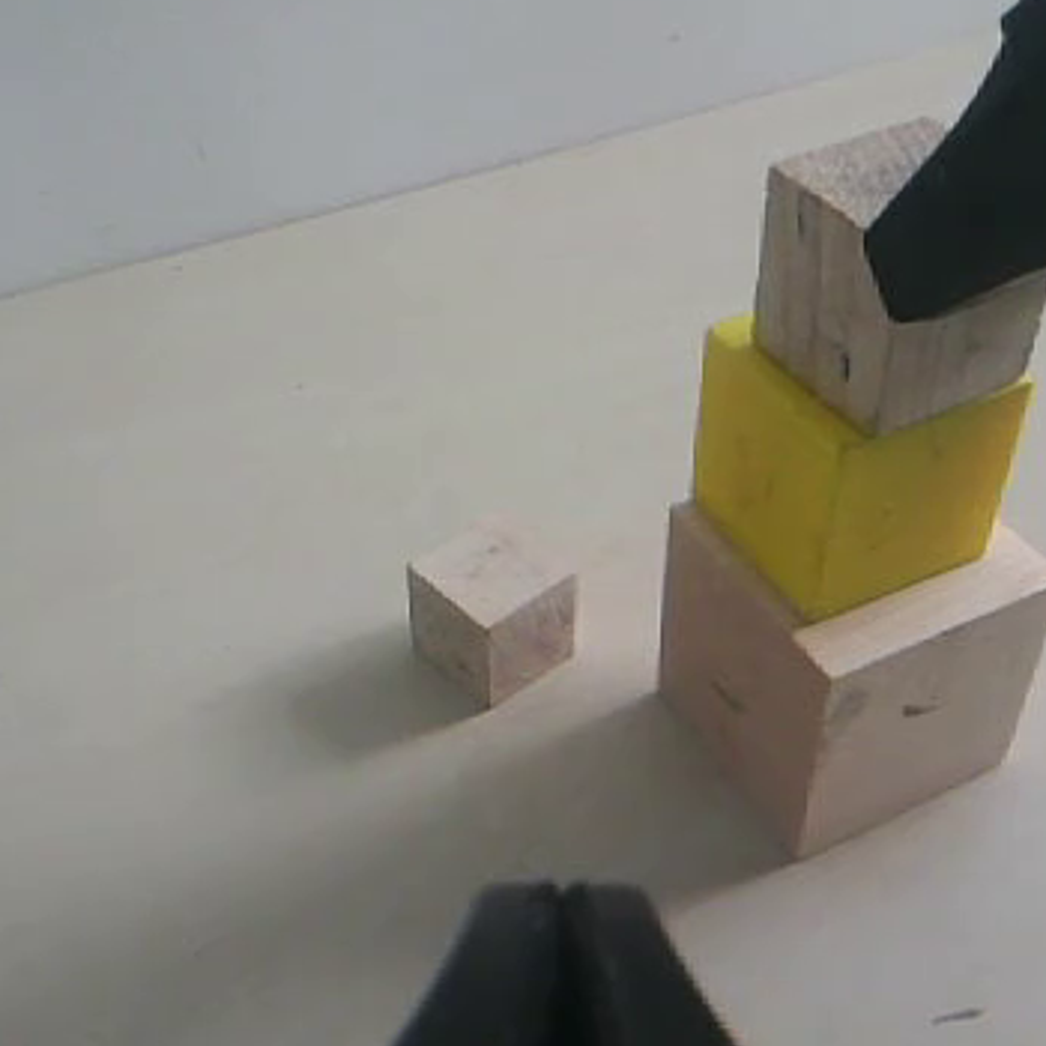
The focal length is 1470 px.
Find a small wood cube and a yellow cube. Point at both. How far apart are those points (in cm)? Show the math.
Small wood cube: at (494, 611), depth ≈ 45.4 cm
Yellow cube: at (847, 518), depth ≈ 36.7 cm
Difference in the image plane ≈ 9.5 cm
Depth difference = 45.4 - 36.7 = 8.7 cm
Straight-line distance = √(difference in the image plane² + depth difference²) = √(9.5² + 8.7²) = 12.9 cm
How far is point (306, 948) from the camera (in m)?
0.413
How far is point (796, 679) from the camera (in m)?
0.394
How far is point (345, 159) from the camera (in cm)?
70.1
